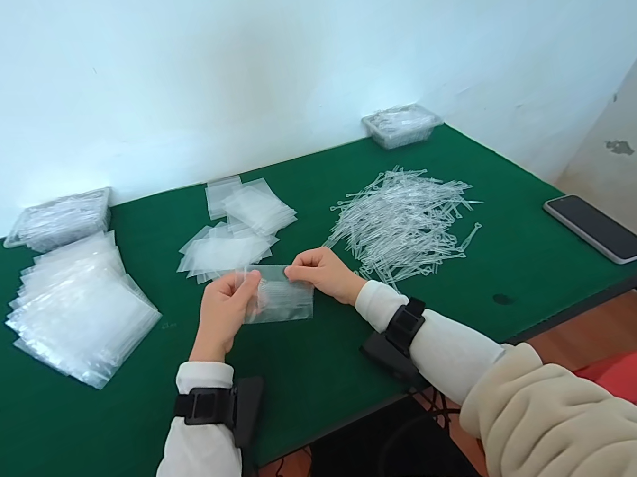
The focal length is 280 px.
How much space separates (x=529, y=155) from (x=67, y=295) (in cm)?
147.2

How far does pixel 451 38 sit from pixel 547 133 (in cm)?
53.8

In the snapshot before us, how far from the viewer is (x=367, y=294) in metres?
0.40

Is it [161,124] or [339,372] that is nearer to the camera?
[339,372]

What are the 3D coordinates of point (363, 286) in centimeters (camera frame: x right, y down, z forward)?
(6.6, 6.9, 41.1)

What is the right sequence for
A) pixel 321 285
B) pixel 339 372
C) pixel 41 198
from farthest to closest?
pixel 41 198, pixel 339 372, pixel 321 285

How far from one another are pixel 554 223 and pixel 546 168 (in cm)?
91.5

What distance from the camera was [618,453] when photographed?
205mm

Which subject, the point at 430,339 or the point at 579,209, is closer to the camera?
the point at 430,339

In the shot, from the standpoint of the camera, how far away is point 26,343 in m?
0.38

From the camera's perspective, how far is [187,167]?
90.7cm

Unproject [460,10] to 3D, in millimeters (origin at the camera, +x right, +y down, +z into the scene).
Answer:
(402, -646, 804)

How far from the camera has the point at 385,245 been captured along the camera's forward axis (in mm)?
526

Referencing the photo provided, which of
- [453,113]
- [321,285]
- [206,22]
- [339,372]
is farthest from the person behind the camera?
[453,113]

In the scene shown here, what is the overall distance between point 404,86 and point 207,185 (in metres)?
0.74

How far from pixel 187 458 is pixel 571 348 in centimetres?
133.9

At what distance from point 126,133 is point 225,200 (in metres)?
0.47

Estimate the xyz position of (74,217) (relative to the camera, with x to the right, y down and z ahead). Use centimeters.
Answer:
(-49.3, -4.2, 57.2)

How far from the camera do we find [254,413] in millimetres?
441

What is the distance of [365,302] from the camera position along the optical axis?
1.310 feet

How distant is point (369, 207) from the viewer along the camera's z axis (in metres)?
0.59

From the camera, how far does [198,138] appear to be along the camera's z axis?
844mm

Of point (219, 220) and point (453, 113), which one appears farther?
point (453, 113)
